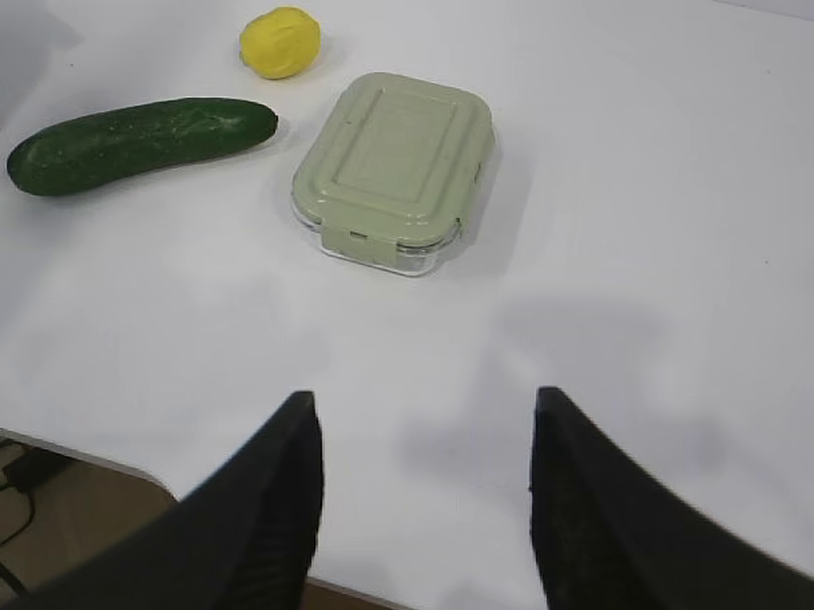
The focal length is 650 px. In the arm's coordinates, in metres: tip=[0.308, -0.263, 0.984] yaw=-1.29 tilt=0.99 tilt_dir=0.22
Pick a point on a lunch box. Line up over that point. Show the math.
Lunch box: pixel (397, 166)
Going straight down, the gripper lands at: (378, 607)
Error right in the image ~ 0.004 m
Error up in the image ~ 0.231 m
Image right, in the arm's axes = (cos(yaw), sin(yaw)) = (cos(-1.29), sin(-1.29)) = (0.277, -0.961)
Image up, in the arm's axes = (-sin(yaw), cos(yaw)) = (0.961, 0.277)
Move = error right * image right + error up * image up = 0.004 * (0.277, -0.961) + 0.231 * (0.961, 0.277) = (0.223, 0.060) m
Goal = tip + move = (0.308, -0.263) + (0.223, 0.060) = (0.531, -0.203) m
Distance to move = sqrt(0.223**2 + 0.060**2) = 0.231 m
Lined up to begin with (within 0.02 m)? 0.231 >= 0.02, so no
